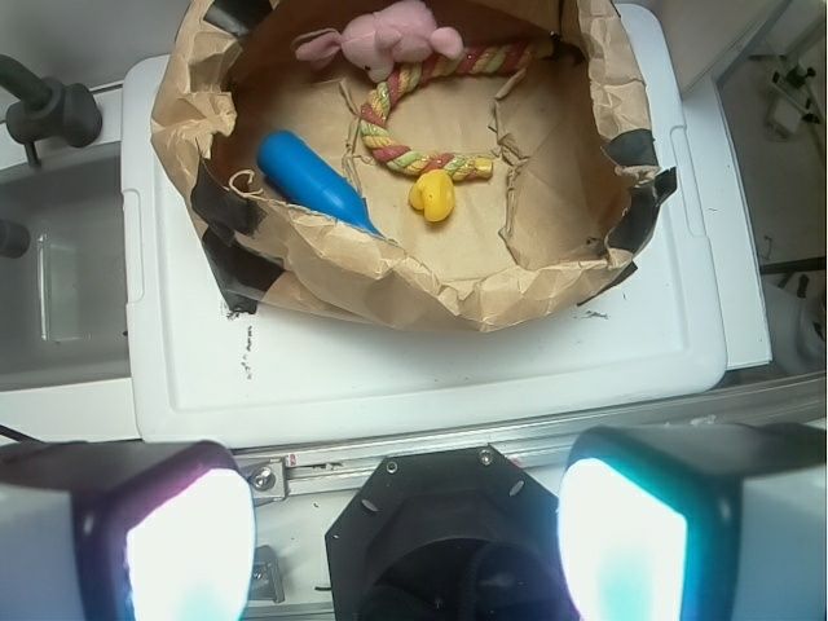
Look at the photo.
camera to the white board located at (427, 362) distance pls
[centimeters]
30.2 cm

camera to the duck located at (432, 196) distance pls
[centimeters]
28.4 cm

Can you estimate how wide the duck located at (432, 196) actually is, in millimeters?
31 mm

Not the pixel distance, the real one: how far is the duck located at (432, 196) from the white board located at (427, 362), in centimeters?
11.5 cm

